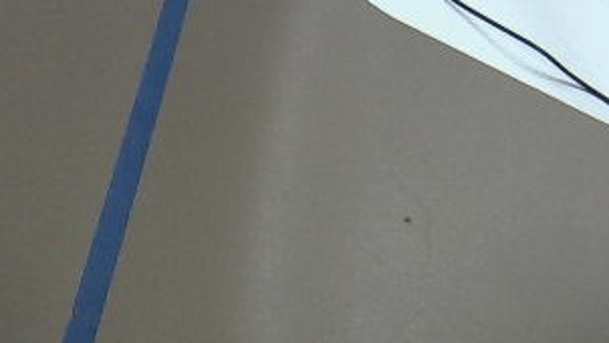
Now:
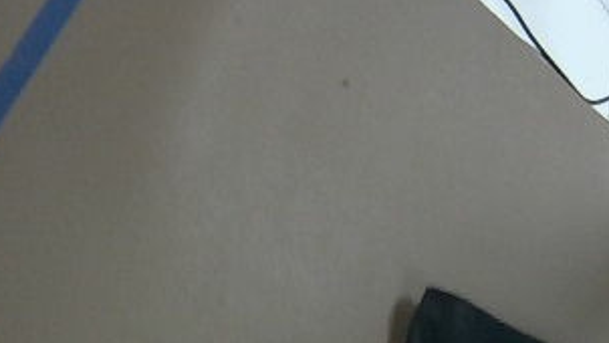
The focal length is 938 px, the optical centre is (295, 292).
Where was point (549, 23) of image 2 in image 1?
[585, 55]
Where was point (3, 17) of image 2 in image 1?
[50, 281]
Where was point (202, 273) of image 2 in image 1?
out of view
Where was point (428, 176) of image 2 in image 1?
[520, 291]
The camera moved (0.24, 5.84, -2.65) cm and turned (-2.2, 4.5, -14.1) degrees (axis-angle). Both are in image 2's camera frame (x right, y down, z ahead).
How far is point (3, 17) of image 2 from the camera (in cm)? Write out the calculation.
Match in image 1: (50, 281)
Lens distortion: small
With the camera's turn undone = (50, 281) rotated by (2.2, -4.5, 14.1) degrees = (-16, 174)
Parallax in y = 174 - 17 = 157 px
Pixels from centre = 174 - 292 = -118 px
Depth = (focal length · move down - pixels from centre · move ahead) / parallax = (938 · 5.84 - (-118) · (-2.65)) / 157 = (5477.92 - 312.7) / 157 = 5165.22 / 157 = 32.9 cm
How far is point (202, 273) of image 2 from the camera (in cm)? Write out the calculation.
Match in image 1: out of view, so can't triangulate
Depth by eye ≈ 35.0 cm
